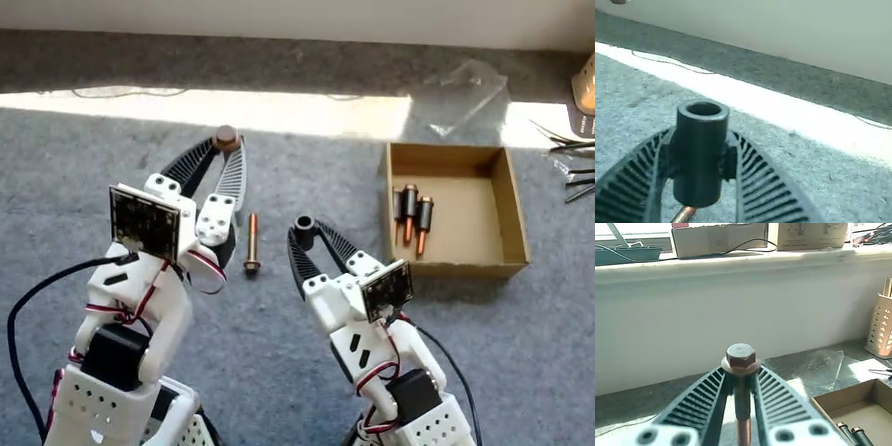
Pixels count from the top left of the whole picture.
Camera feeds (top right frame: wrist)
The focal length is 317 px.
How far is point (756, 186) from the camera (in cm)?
9.3
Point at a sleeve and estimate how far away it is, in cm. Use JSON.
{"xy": [703, 131], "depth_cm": 10.9}
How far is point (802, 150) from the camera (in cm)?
32.2
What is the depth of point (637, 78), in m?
0.45
